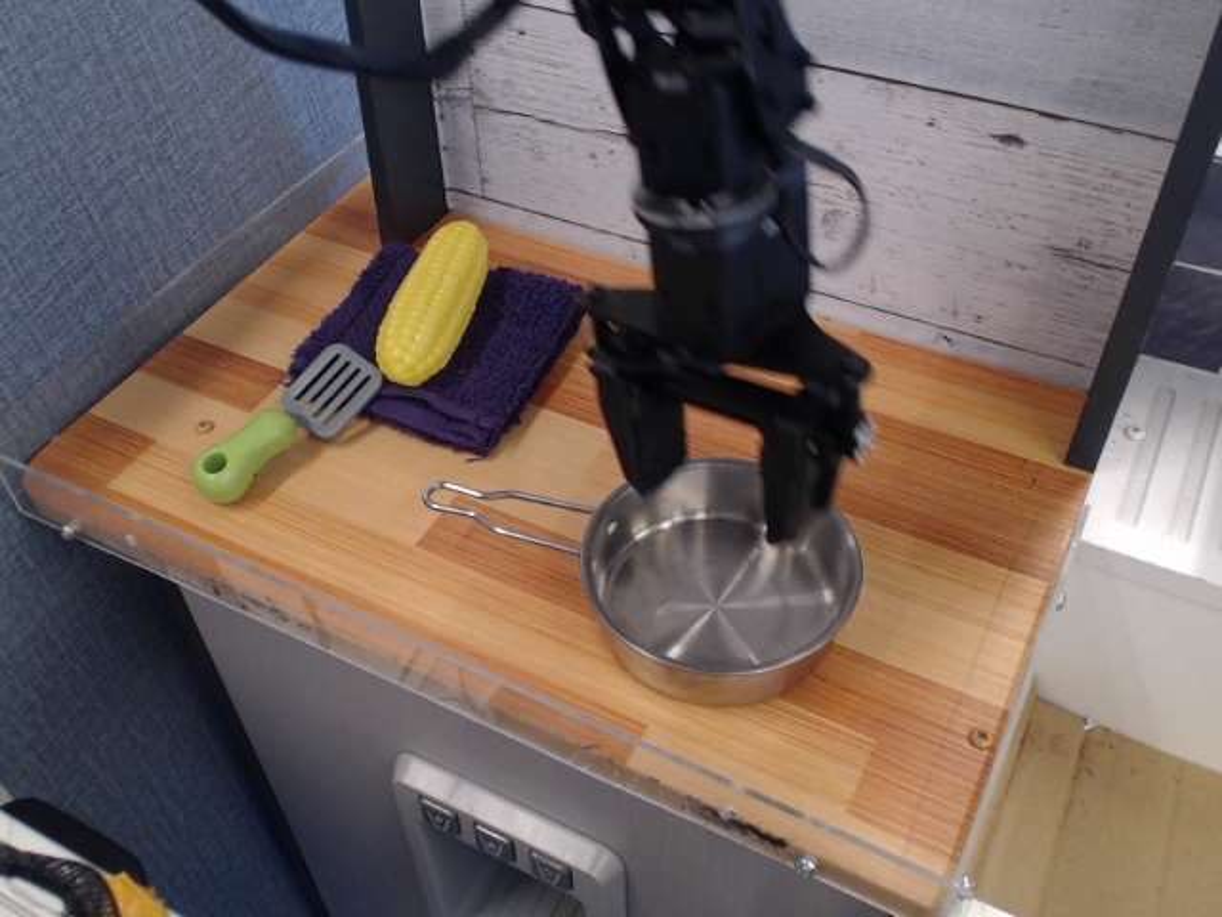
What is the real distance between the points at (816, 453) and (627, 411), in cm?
6.7
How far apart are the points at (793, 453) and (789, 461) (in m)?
0.004
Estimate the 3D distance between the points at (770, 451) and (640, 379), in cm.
5.5
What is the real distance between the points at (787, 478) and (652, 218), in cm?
8.7
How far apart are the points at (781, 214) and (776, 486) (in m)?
0.080
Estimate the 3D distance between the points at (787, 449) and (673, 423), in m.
0.069
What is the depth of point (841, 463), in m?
0.361
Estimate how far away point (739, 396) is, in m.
0.352
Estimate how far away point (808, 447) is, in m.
0.334
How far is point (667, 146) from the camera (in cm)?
30.7
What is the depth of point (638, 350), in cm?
37.7
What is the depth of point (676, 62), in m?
0.308
